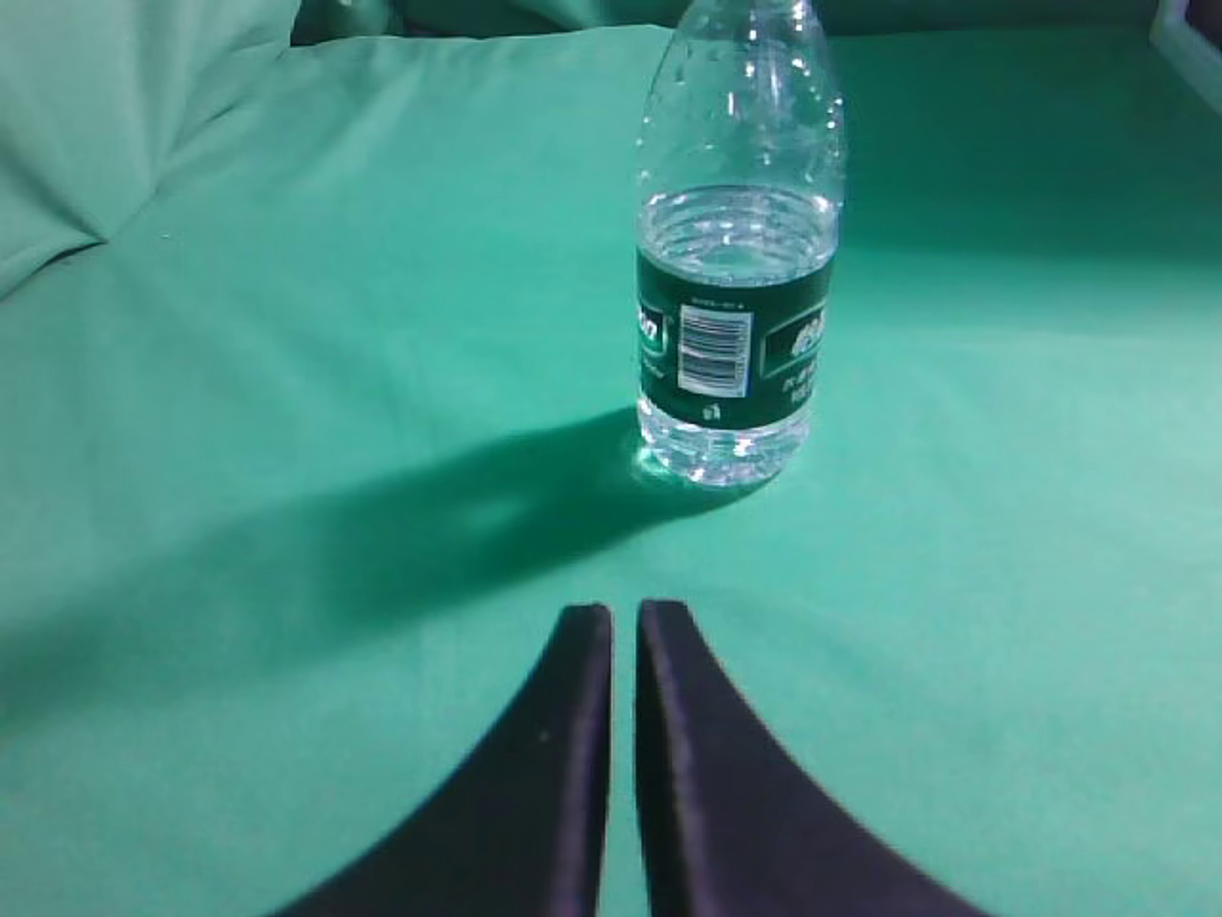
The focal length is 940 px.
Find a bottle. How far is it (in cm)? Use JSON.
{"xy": [739, 144], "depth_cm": 24.6}
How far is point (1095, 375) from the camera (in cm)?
36.0
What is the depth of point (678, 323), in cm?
27.6
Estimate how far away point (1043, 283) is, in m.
0.412
